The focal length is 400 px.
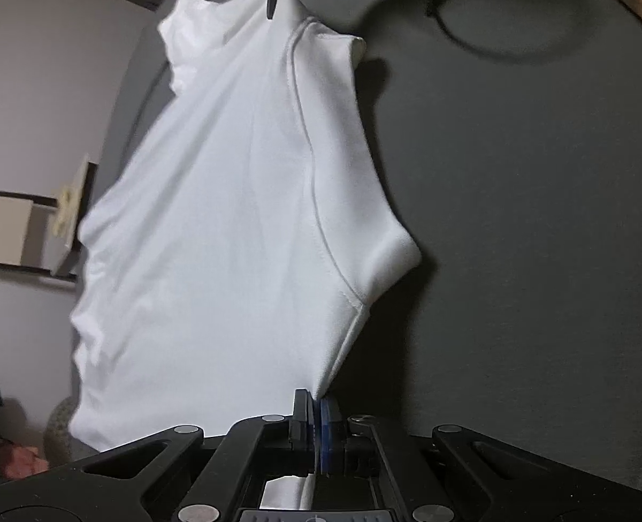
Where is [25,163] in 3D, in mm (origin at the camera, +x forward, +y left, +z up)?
(1636, 1479, 556)

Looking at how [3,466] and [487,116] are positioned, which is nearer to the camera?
[487,116]

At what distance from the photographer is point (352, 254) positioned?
7.18 inches

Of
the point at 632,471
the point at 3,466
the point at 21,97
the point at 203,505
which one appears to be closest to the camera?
the point at 203,505

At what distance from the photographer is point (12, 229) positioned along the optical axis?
150.9 centimetres

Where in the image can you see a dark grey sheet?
(557, 254)

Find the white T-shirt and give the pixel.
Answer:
[231,211]

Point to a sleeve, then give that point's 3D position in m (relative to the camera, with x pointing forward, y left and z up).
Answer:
[386, 254], at (0.179, -0.029, 0.003)

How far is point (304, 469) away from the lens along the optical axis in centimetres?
9.9

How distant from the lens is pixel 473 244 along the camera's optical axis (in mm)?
177

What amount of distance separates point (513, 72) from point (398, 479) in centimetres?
19.7

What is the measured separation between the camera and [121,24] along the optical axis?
2.099 metres

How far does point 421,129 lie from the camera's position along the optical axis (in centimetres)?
21.3

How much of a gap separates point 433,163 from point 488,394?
4.60 inches

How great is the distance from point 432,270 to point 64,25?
2.717m

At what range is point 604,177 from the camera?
138 mm

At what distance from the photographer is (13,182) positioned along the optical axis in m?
1.578

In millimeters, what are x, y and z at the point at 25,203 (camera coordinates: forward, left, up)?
(1571, 1400, 327)

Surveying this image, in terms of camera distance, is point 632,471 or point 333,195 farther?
point 333,195

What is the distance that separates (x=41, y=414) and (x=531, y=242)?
6.686 ft
